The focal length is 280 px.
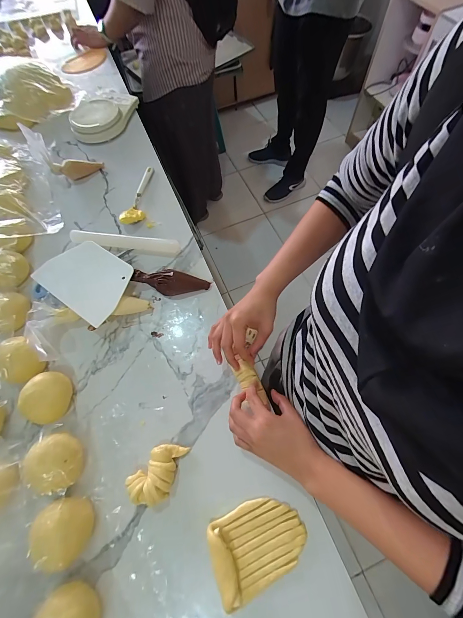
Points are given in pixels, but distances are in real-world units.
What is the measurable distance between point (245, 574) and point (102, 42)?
1.436 meters

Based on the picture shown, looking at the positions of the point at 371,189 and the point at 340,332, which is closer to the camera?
the point at 340,332

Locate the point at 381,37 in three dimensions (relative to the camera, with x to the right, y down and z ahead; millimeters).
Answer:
(704, -1266, 1298)

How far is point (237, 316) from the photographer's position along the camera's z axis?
0.393 metres

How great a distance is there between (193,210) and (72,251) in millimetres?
1201

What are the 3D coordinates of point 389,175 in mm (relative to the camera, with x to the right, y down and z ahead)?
(160, -135, 281)

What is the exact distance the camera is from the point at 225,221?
5.294 ft

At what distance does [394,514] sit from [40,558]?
398mm

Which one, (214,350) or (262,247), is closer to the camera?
(214,350)

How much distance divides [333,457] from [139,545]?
27.3 cm

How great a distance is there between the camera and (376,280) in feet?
0.612

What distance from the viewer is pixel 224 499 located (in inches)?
14.88

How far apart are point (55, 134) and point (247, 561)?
98.4 centimetres

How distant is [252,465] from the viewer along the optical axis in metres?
0.393

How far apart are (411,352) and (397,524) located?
0.240m

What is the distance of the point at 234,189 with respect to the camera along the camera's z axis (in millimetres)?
1680

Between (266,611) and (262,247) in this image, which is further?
(262,247)

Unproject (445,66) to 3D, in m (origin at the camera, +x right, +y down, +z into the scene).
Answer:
(0.142, -0.161, 0.185)

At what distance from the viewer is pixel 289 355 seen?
0.427 metres

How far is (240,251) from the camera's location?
60.01 inches

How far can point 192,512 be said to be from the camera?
14.71 inches

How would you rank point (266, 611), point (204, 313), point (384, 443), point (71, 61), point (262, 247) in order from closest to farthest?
point (384, 443), point (266, 611), point (204, 313), point (71, 61), point (262, 247)

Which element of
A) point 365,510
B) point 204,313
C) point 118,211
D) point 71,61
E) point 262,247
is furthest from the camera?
point 262,247
